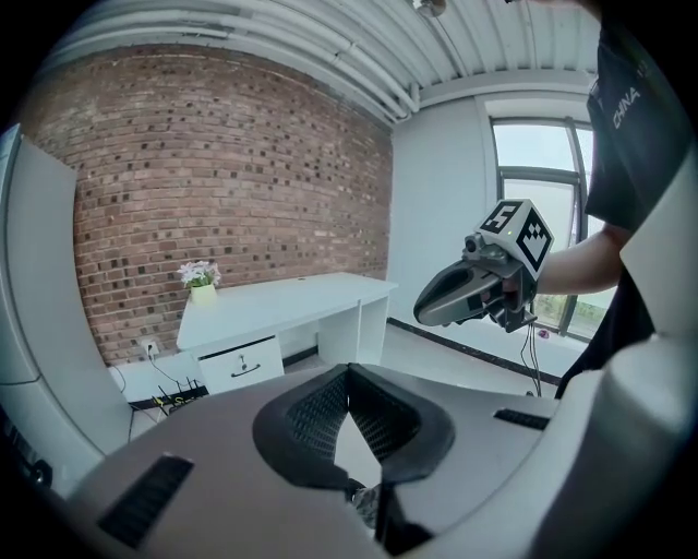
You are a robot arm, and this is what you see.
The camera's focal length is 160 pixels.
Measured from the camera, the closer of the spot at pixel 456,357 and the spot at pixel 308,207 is the spot at pixel 308,207.
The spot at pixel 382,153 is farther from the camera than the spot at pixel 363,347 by 0.27 m.
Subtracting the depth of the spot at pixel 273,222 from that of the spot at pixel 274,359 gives -0.46 m.
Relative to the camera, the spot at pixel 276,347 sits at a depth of 0.62 m.
